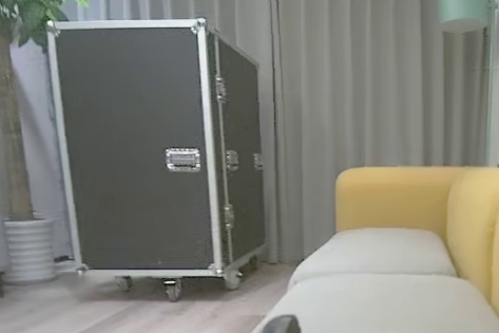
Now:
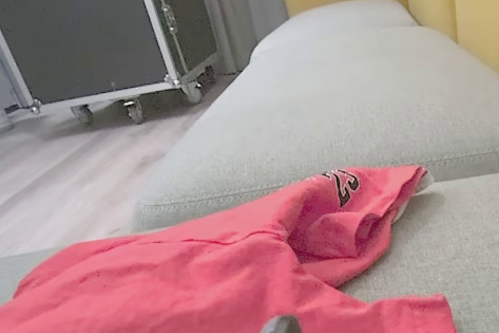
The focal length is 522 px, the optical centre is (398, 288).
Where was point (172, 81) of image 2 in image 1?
[215, 270]
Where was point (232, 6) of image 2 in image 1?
[287, 206]
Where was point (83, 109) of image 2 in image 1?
[126, 278]
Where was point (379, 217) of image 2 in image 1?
out of view
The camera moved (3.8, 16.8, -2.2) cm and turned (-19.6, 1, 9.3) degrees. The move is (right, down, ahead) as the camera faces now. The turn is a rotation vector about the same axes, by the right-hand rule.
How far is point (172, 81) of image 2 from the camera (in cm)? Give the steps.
In image 1: (215, 270)
Lens distortion: small
With the camera's turn undone = (215, 270) rotated by (19.6, -1, -9.3) degrees = (177, 116)
Shift in y = 116 - 81 = 35 px
Pixels from centre = 116 - 288 = -172 px
Depth = (focal length × move down - pixels from centre × move ahead) / shift = (522 × 16.8 - (-172) × (-2.2)) / 35 = (8769.6 - 378.4) / 35 = 8391.2 / 35 = 239.7 cm
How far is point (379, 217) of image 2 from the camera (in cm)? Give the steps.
In image 1: out of view, so can't triangulate
Depth ≈ 34.1 cm
